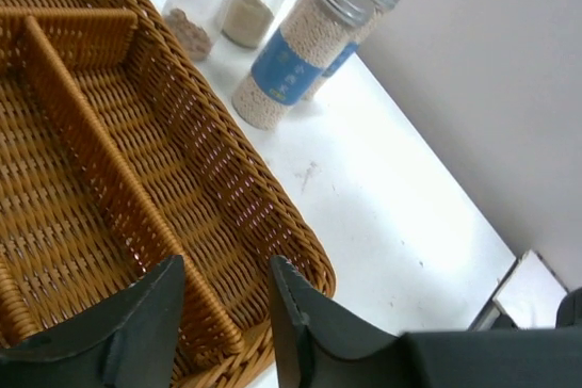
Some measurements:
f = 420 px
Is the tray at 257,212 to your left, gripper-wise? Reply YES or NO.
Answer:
NO
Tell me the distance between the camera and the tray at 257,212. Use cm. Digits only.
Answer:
31.1
